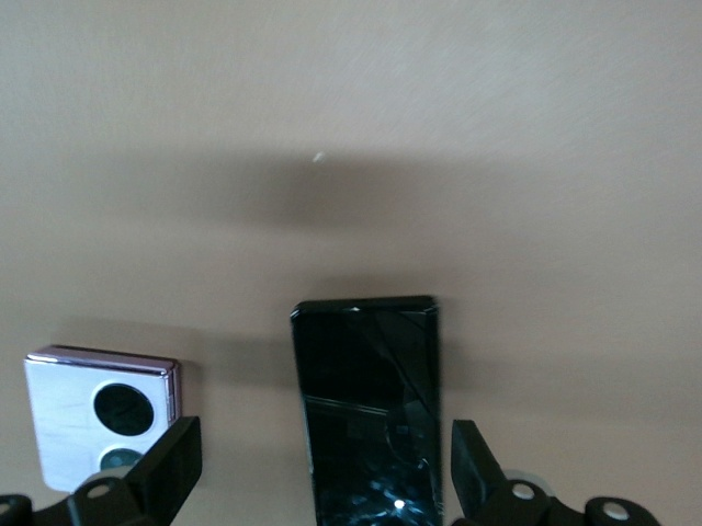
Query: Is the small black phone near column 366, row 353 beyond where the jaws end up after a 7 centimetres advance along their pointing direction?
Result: no
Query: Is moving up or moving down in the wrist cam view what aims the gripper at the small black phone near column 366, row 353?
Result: The answer is up.
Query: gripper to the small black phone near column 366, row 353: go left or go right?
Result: That's right.
